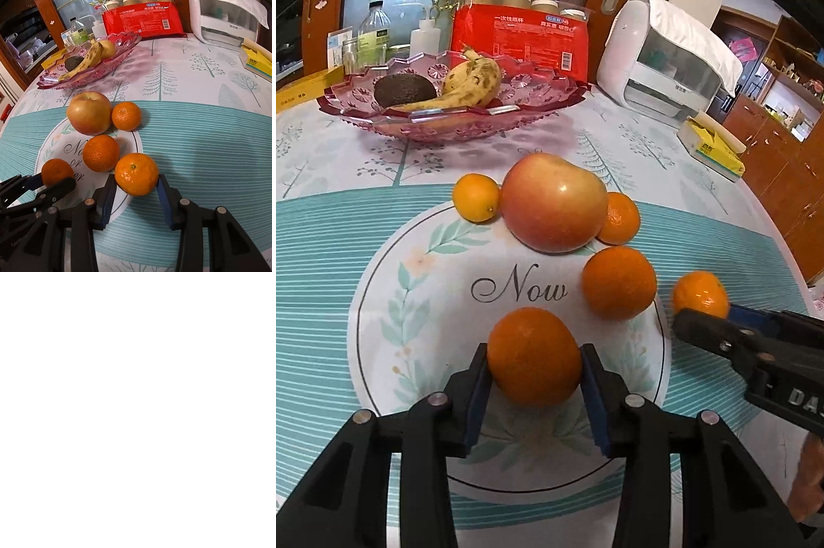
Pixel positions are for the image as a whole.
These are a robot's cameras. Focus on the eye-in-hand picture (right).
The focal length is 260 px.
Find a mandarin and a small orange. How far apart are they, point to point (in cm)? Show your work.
Mandarin: at (534, 355), depth ≈ 9.2 cm
Small orange: at (476, 197), depth ≈ 15.3 cm
Offset in the image plane ≈ 8.8 cm
Depth offset = 15.3 - 9.2 = 6.1 cm
Straight-line distance = √(offset in the image plane² + depth offset²) = √(8.8² + 6.1²) = 10.7 cm
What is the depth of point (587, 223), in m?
0.140
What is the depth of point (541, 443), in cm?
11.2
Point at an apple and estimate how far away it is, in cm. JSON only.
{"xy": [554, 208], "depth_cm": 13.1}
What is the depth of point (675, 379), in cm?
14.5
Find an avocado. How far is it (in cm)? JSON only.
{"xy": [403, 89], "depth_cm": 18.6}
